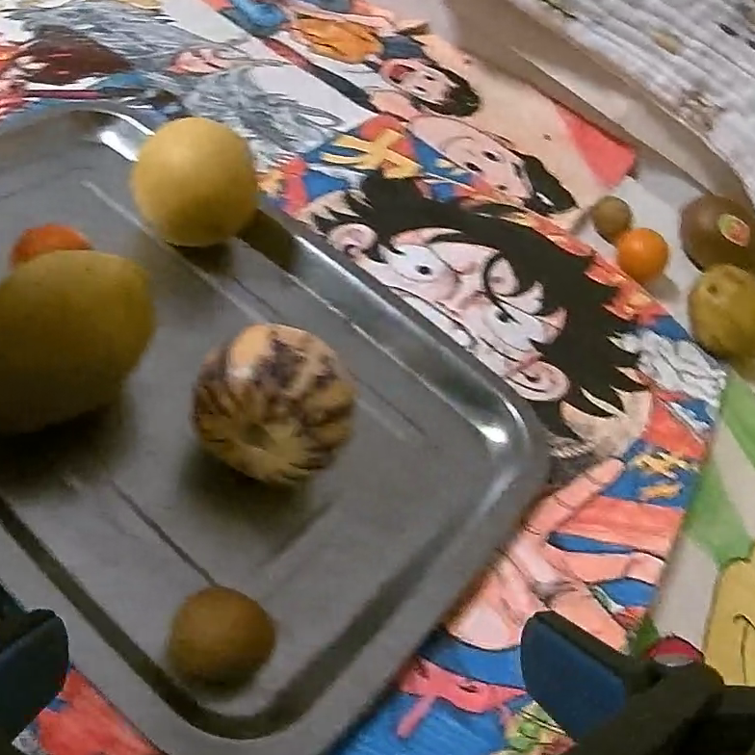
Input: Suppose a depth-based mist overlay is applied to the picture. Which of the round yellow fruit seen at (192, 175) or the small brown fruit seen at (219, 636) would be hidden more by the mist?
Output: the round yellow fruit
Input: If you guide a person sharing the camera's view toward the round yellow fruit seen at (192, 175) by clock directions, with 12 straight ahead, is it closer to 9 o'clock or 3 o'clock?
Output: 9 o'clock
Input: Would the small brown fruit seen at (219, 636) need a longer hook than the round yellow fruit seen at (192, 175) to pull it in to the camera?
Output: no
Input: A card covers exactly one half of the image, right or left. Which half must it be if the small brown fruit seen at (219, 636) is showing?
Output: right
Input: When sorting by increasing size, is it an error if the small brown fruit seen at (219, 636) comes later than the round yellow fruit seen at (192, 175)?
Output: yes
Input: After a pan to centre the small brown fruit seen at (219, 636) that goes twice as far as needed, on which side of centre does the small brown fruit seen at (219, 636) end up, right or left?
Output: right
